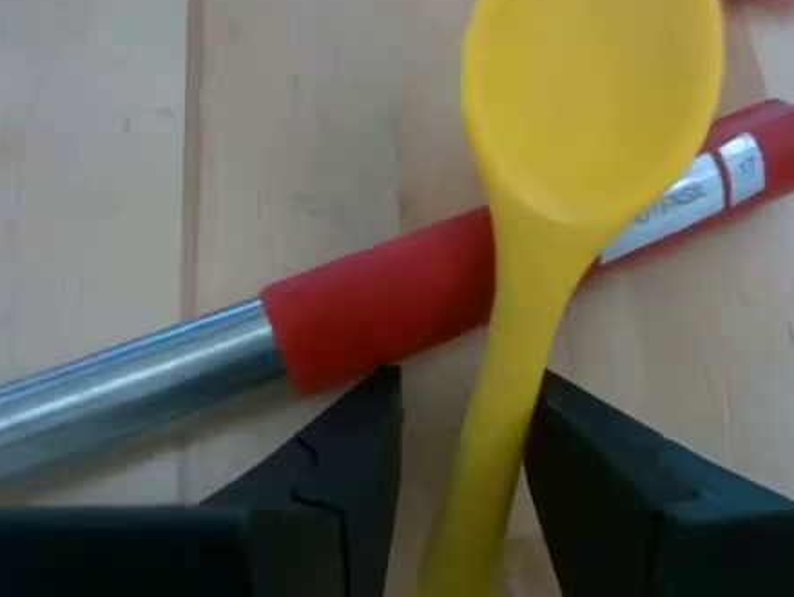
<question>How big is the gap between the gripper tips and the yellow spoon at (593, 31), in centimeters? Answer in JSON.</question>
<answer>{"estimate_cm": 6.4}</answer>
